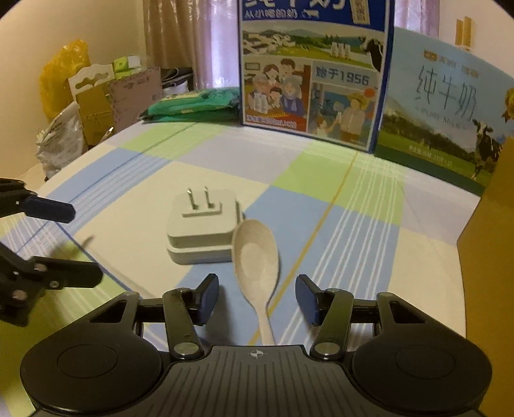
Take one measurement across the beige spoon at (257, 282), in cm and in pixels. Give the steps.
True size: about 2.7 cm
Endpoints: (238, 282), (276, 282)
Apparent size = 276 - 238 = 38 px
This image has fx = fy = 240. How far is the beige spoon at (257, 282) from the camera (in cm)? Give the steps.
Distance = focal length * true size / apparent size = 240 * 2.7 / 38 = 17.1 cm
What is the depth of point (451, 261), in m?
0.174
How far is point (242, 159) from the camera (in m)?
0.307
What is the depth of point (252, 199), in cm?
24.6
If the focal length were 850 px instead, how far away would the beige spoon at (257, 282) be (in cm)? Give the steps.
Distance = focal length * true size / apparent size = 850 * 2.7 / 38 = 60.4 cm
